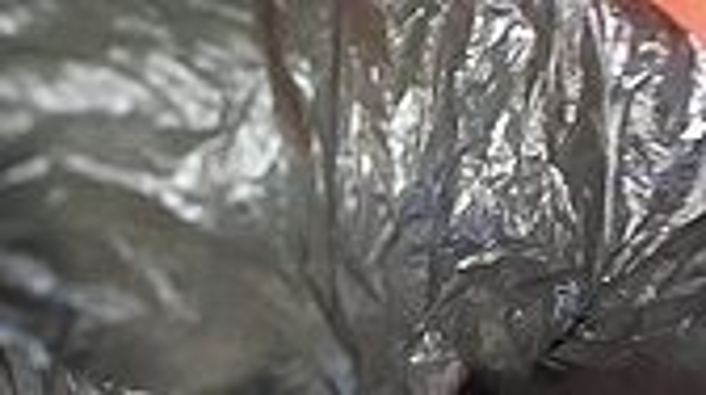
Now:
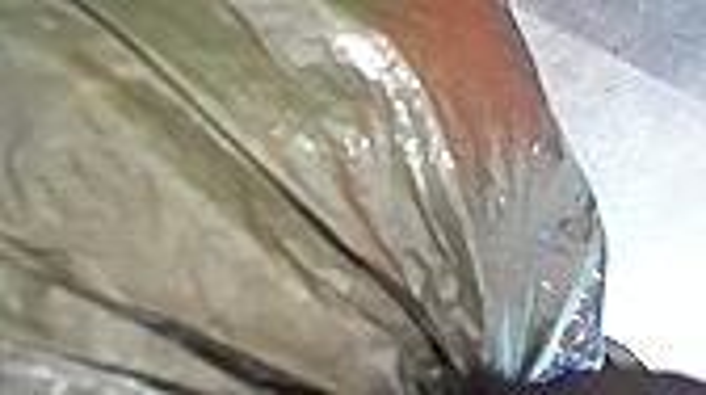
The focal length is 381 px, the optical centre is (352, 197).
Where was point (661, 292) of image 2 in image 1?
out of view
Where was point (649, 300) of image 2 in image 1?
out of view
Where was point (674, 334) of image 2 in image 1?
out of view
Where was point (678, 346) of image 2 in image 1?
out of view
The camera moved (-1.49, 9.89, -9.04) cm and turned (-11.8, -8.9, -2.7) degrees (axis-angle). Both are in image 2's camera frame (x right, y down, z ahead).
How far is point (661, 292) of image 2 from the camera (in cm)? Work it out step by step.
Same point in image 1: out of view, so can't triangulate
Depth by eye ≈ 68.0 cm
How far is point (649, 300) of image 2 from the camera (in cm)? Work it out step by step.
Same point in image 1: out of view, so can't triangulate
Depth by eye ≈ 67.3 cm
